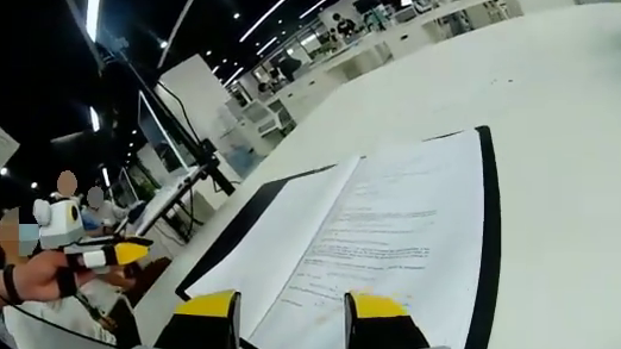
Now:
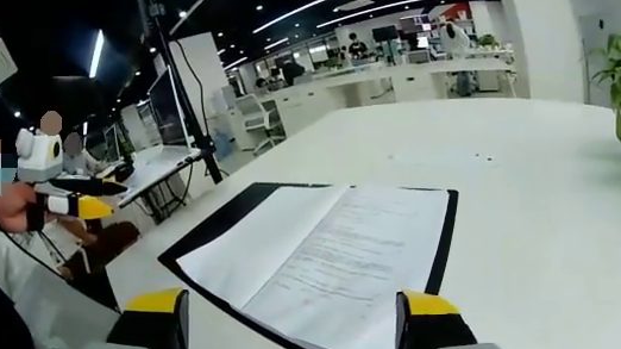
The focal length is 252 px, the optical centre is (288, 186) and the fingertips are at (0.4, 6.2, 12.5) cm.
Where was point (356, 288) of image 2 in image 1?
[381, 290]
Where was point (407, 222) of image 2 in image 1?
[433, 180]
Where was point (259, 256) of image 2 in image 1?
[269, 266]
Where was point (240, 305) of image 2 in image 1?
[248, 334]
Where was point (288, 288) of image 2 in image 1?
[299, 305]
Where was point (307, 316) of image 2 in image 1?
[322, 339]
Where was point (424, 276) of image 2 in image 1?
[475, 244]
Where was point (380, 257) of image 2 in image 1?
[408, 238]
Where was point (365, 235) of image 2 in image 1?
[385, 212]
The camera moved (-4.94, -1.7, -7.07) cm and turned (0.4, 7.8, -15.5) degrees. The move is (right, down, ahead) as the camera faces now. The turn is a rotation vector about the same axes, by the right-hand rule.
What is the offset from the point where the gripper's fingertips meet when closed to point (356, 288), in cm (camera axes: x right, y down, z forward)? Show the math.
Match in image 1: (381, 290)
Lens distortion: large, but it mostly cancels out here
With the camera's turn undone = (381, 290) rotated by (-0.4, -7.8, 15.5) degrees = (314, 305)
Disparity in x = 314 - 356 = -42 px
Pixels from centre = 314 - 288 = 26 px
Depth = (focal length × move right - pixels from centre × move ahead) / disparity = (252 × (-4.94) - 26 × (-7.07)) / (-42) = (-1244.88 - (-183.82)) / (-42) = -1061.06 / (-42) = 25.3 cm
Right of the camera ≈ 7.4 cm
Down from the camera ≈ 11.1 cm
Offset = (right, down, depth) - fingertips = (7.4, 11.1, 25.3) - (0.4, 6.2, 12.5) = (7.0, 4.9, 12.8) cm
If I closed now, would that point be between the fingertips? no
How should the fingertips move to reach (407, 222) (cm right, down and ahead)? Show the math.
Match in image 1: (433, 180)
Lens distortion: too large to triangulate
Depth ≈ 32.2 cm
Right of the camera ≈ 16.6 cm
Down from the camera ≈ 5.0 cm
Offset = (right, down, depth) - fingertips = (16.6, 5.0, 32.2) - (0.4, 6.2, 12.5) = (16.2, -1.2, 19.7) cm
If I closed now, would that point be between the fingertips? no
